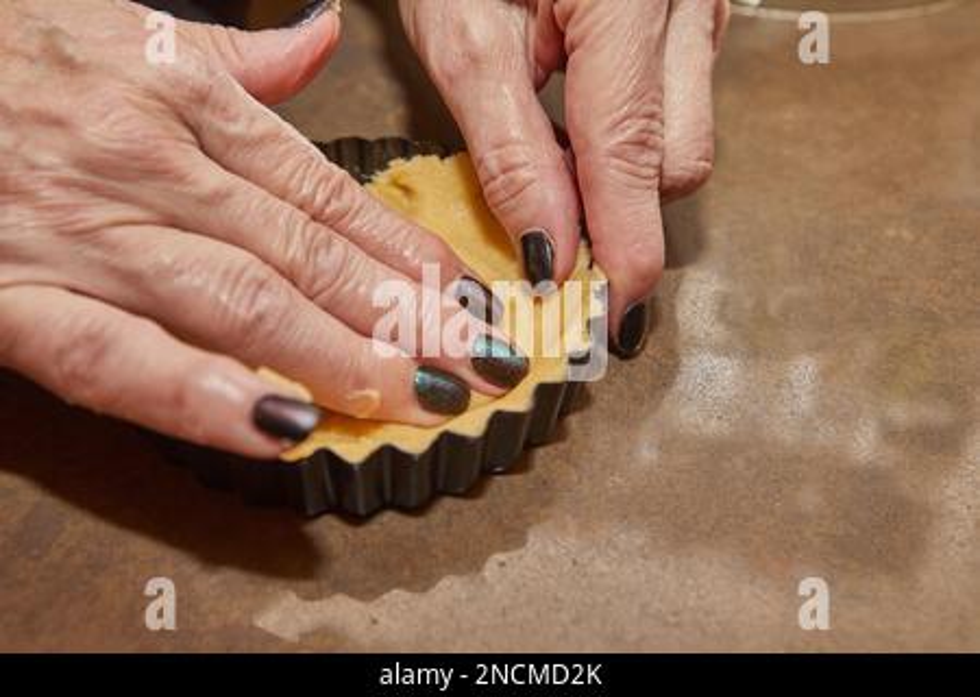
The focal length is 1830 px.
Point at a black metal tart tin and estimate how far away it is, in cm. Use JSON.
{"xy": [388, 460], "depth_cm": 36.9}
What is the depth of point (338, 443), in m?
0.368
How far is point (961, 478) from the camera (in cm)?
39.0
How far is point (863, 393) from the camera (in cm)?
40.7
